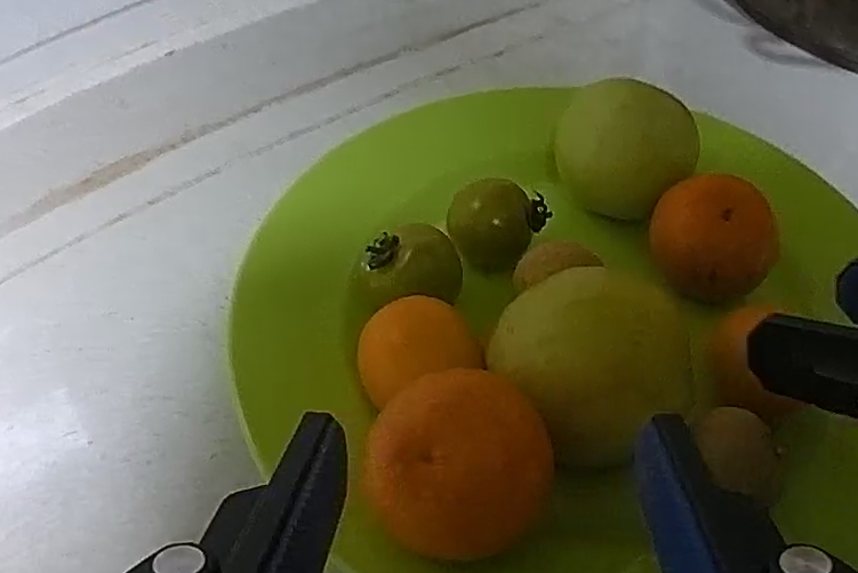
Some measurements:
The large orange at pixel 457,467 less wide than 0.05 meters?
yes

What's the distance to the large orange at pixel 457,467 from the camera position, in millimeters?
133 millimeters from the camera.

